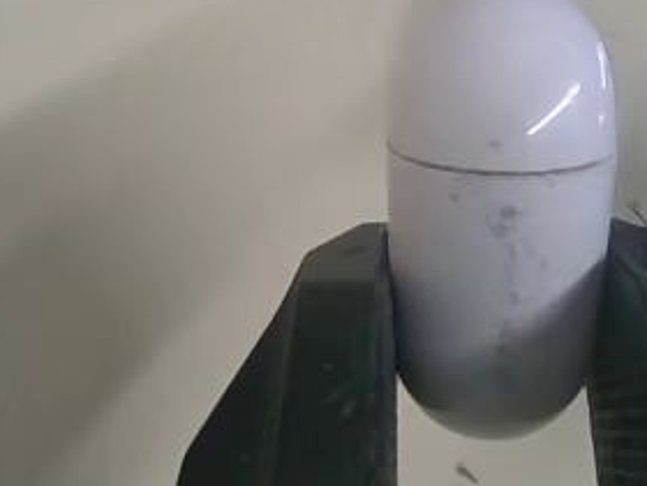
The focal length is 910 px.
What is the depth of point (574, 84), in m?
0.076
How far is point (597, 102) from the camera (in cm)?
7.8
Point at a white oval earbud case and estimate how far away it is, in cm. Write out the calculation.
Position in the image: (500, 195)
Edges: (389, 204), (613, 204)
Apparent size = 613 - 389 = 224 px
Real size ≈ 2.0 cm
Distance = focal length × real size / apparent size = 910 × 2.0 / 224 = 8.1 cm
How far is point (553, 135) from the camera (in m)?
0.075
